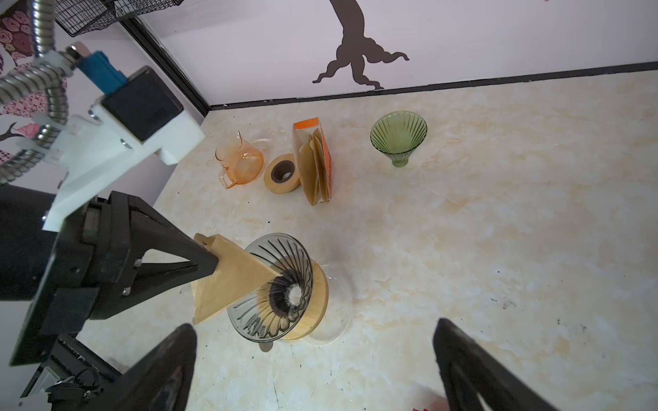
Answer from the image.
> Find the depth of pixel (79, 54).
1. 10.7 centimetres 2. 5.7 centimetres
1. 10.7 centimetres
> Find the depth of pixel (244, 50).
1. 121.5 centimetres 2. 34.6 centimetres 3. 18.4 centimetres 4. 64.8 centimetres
4. 64.8 centimetres
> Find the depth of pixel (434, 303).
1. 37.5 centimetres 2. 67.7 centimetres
1. 37.5 centimetres
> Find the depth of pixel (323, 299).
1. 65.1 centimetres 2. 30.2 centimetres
2. 30.2 centimetres
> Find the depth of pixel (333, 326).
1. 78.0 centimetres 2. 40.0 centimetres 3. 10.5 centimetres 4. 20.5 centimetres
2. 40.0 centimetres
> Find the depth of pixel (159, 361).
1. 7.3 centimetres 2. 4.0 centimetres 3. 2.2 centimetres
1. 7.3 centimetres
